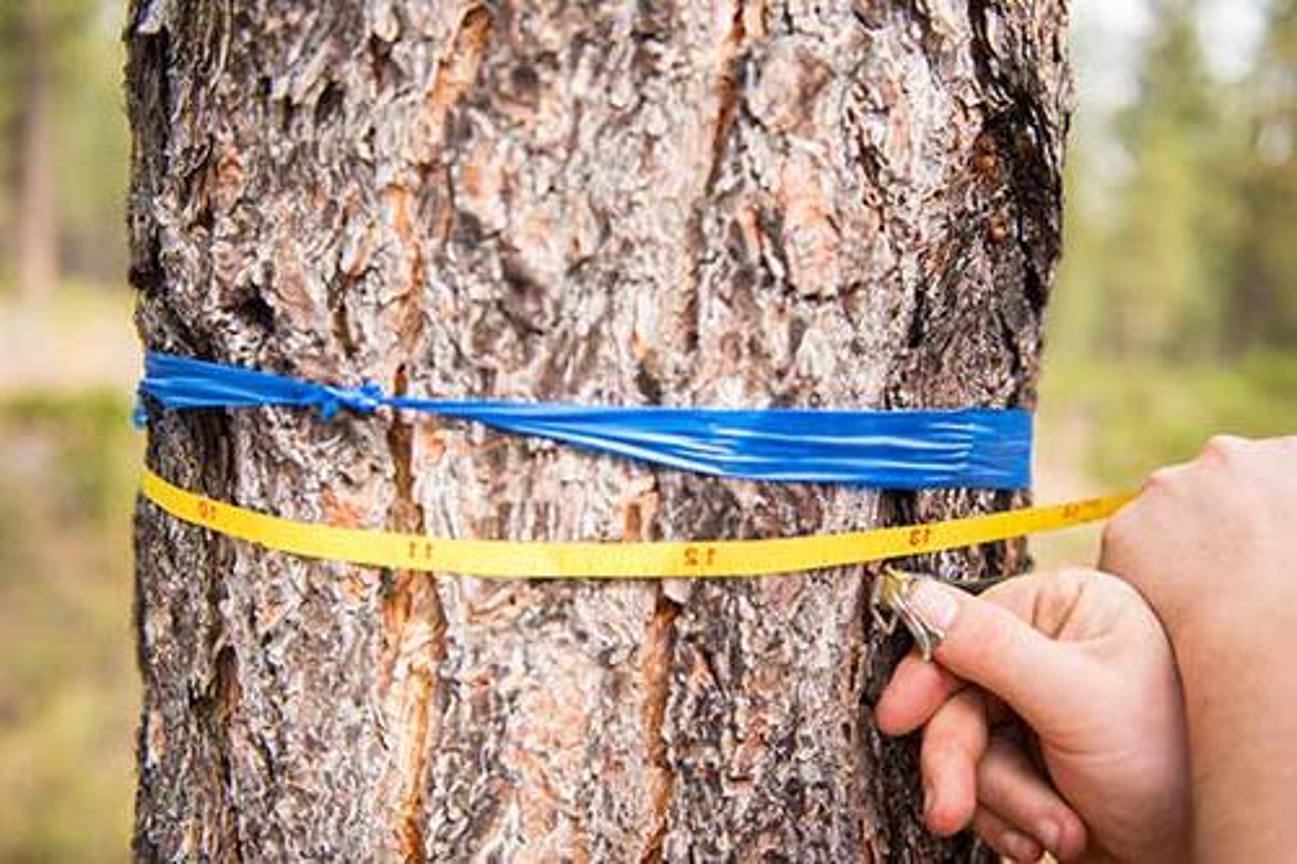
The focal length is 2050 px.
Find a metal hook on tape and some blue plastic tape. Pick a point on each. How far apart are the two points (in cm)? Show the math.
Metal hook on tape: pixel (904, 611), depth ≈ 64.7 cm
Blue plastic tape: pixel (678, 432), depth ≈ 60.4 cm
Offset across the image ≈ 9.1 cm
Depth offset = 64.7 − 60.4 = 4.3 cm
Distance = √(offset across the image² + depth offset²) = √(9.1² + 4.3²) = 10.1 cm
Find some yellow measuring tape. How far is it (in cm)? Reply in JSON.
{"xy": [616, 553], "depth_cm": 60.7}
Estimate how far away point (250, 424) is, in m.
0.628
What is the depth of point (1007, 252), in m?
0.687
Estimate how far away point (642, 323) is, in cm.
60.1
